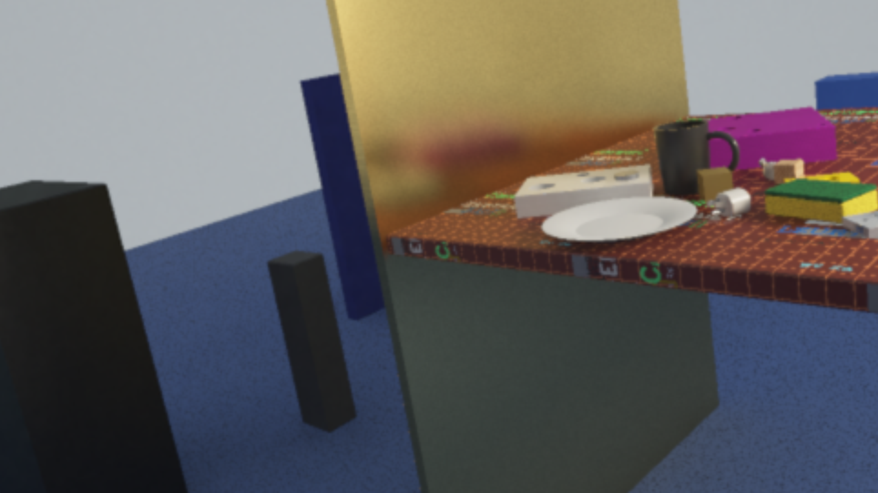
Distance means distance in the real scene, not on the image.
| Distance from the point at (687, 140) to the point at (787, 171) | 14cm |
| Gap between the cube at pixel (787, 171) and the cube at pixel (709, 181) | 7cm |
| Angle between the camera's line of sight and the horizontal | 15 deg |
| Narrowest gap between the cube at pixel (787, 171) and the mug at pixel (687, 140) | 5cm |
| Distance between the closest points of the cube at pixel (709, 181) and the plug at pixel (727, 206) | 5cm |
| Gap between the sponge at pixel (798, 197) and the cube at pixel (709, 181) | 8cm |
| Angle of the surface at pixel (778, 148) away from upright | 0 deg |
